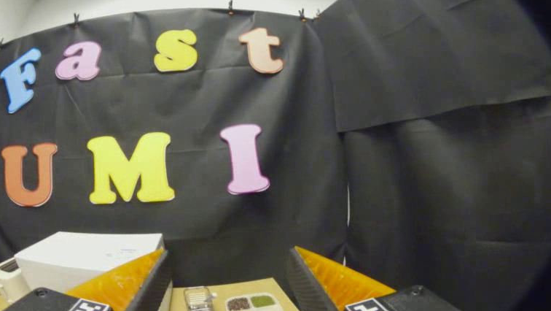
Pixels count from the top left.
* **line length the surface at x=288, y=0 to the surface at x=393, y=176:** 124.2 cm
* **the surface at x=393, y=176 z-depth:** 83.4 cm
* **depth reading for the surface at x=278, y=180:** 99.9 cm
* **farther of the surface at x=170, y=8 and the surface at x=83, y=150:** The surface at x=170, y=8
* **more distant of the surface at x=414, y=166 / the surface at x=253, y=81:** The surface at x=253, y=81
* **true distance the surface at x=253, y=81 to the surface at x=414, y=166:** 77.4 cm
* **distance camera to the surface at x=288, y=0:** 115.5 cm
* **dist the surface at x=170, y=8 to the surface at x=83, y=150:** 90.1 cm
